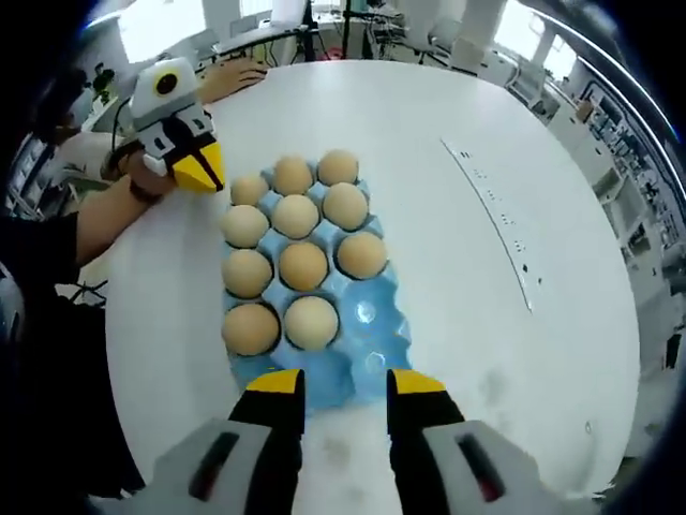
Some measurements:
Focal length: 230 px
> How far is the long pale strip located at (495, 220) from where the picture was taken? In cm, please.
about 26.0 cm
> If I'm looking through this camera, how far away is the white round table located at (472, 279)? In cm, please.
about 22.6 cm
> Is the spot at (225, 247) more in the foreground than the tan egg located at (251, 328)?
no
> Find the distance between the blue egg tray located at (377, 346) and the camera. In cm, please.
about 17.3 cm
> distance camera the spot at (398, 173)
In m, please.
about 0.278 m
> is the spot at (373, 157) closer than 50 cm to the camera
yes
